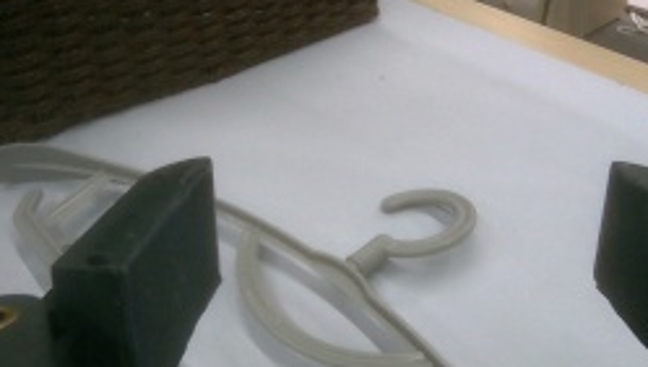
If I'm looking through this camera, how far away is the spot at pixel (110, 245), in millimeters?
Somewhere near 72 mm.
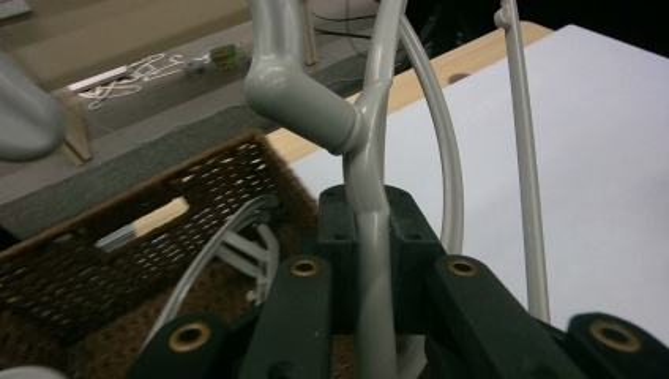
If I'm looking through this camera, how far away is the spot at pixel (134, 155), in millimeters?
Somewhere near 1455 mm.
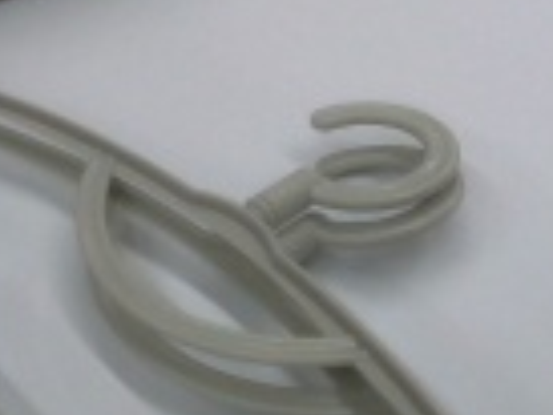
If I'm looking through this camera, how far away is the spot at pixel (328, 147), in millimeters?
Somewhere near 342 mm.
